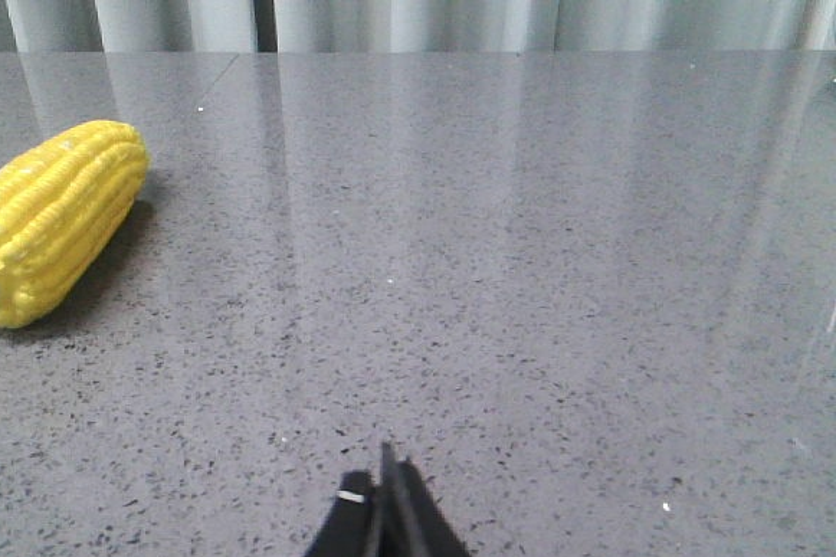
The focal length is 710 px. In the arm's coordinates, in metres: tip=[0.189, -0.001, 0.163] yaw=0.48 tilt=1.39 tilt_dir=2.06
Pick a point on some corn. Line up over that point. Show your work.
Corn: at (12, 243)
Going straight down, the gripper lands: below the image
Gap right in the image ≈ -0.129 m
Gap up in the image ≈ 0.145 m
Image right, in the arm's axes = (cos(yaw), sin(yaw)) = (cos(0.48), sin(0.48)) = (0.887, 0.462)
Image up, in the arm's axes = (-sin(yaw), cos(yaw)) = (-0.462, 0.887)
Move = gap right × image right + gap up × image up = -0.129 × (0.887, 0.462) + 0.145 × (-0.462, 0.887) = (-0.181, 0.069) m
New position = tip + move = (0.189, -0.001) + (-0.181, 0.069) = (0.008, 0.068) m
Length of the move = √((-0.181)² + 0.069²) = 0.194 m
Already lined up (within 0.02 m)? 0.194 ≥ 0.02, so no
